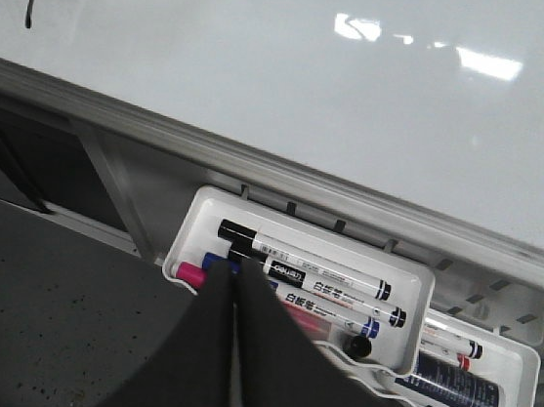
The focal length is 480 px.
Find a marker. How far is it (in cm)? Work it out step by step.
Position in the image: (265, 246)
Opposite edges: (217, 229), (389, 296)
Apparent size = √((389 - 217)² + (296 - 229)²) = 185 px
True size ≈ 14.5 cm
Depth = focal length × true size / apparent size = 480 × 14.5 / 185 = 37.6 cm
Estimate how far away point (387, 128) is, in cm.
23.1
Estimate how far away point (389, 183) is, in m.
0.24
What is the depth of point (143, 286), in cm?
105.7
